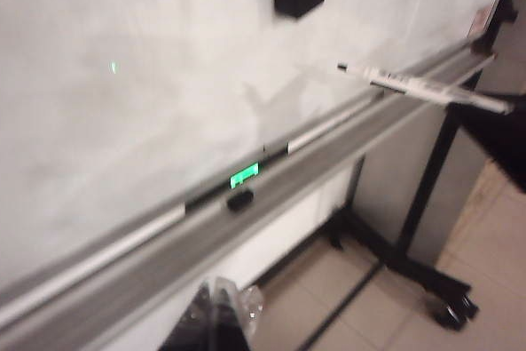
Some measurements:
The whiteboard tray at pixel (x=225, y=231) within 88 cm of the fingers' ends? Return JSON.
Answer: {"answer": true}
